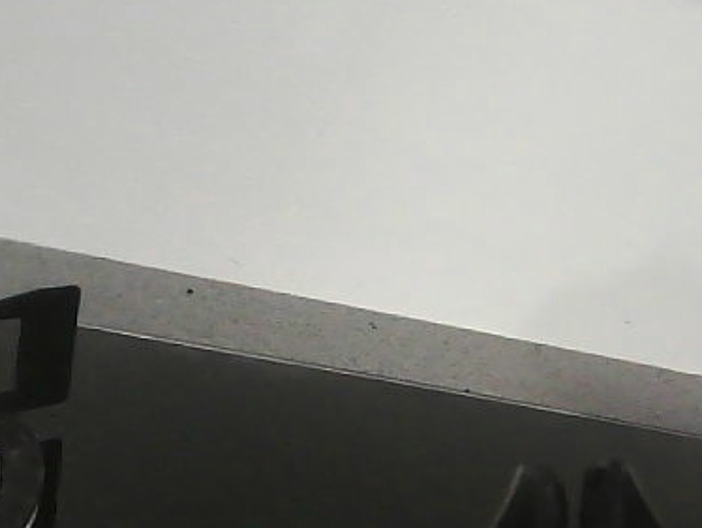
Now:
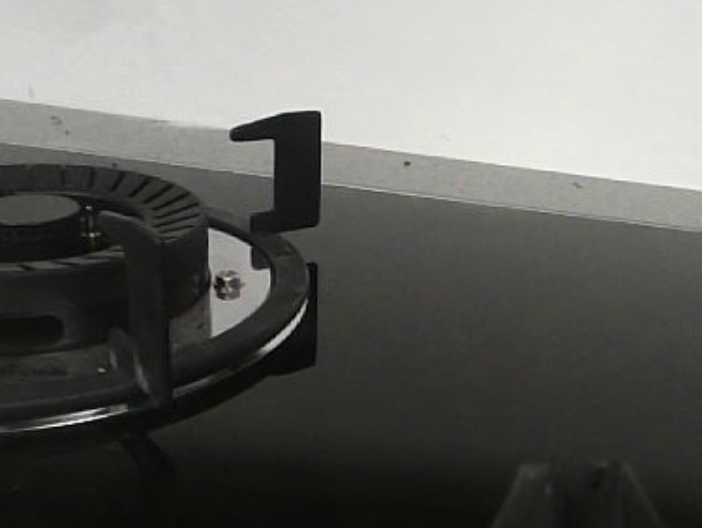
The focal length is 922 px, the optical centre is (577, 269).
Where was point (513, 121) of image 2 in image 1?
[310, 255]
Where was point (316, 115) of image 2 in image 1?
[74, 289]
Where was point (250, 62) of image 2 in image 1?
[17, 172]
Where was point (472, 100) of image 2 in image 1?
[267, 231]
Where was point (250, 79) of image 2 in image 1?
[16, 190]
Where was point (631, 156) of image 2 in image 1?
[431, 298]
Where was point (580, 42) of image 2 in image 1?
[387, 185]
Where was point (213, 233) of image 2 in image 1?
out of view
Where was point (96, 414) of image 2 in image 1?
out of view
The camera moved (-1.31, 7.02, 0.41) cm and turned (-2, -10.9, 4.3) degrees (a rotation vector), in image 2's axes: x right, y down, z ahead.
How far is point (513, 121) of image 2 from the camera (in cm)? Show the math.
Match in image 1: (310, 255)
Lens distortion: small
Without the rotation = (310, 255) rotated by (2, 10.9, -4.3) degrees = (491, 237)
Parallax in y = 237 - 121 = 116 px
Pixels from centre = 237 - 269 = -32 px
Depth = (focal length * move down - pixels from centre * move ahead) / parallax = (922 * 7.02 - (-32) * 0.41) / 116 = (6472.44 - (-13.12)) / 116 = 6485.56 / 116 = 55.9 cm
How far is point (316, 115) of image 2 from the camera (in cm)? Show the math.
Match in image 1: (74, 289)
Lens distortion: small
Without the rotation = (74, 289) rotated by (2, 10.9, -4.3) degrees = (284, 285)
Parallax in y = 285 - 115 = 170 px
Pixels from centre = 285 - 269 = 16 px
Depth = (focal length * move down - pixels from centre * move ahead) / parallax = (922 * 7.02 - 16 * 0.41) / 170 = (6472.44 - 6.56) / 170 = 6465.88 / 170 = 38.0 cm
